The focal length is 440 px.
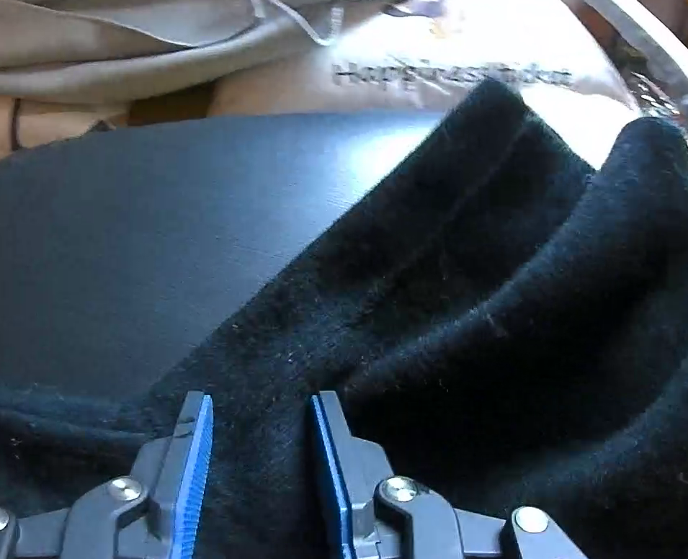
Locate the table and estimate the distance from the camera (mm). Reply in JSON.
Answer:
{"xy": [78, 230], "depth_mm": 163}

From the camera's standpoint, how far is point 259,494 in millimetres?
111

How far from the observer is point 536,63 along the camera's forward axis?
43.1 cm

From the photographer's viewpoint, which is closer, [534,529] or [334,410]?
[534,529]

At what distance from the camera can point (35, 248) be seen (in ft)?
0.515

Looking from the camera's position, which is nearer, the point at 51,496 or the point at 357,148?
the point at 51,496

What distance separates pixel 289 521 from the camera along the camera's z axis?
0.351 ft

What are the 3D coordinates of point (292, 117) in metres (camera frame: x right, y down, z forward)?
(-0.023, -0.079, 0.206)

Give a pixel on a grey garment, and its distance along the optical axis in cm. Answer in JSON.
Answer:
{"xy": [114, 21], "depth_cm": 38.1}

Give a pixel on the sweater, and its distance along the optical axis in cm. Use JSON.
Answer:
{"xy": [475, 287], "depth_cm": 14.2}

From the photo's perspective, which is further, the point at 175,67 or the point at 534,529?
the point at 175,67

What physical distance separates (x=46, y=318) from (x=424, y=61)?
415mm

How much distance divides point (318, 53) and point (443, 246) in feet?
1.083

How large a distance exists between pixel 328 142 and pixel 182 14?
0.352 metres

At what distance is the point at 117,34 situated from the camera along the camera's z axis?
37.5 centimetres

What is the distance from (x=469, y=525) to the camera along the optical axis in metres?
0.075

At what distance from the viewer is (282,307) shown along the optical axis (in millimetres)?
140

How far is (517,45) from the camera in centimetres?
43.1

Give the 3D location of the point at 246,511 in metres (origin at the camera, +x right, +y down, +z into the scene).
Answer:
(-0.024, 0.064, 0.108)

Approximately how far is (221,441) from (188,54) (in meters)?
0.383

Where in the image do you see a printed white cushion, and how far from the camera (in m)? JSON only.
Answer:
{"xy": [460, 71], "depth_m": 0.421}
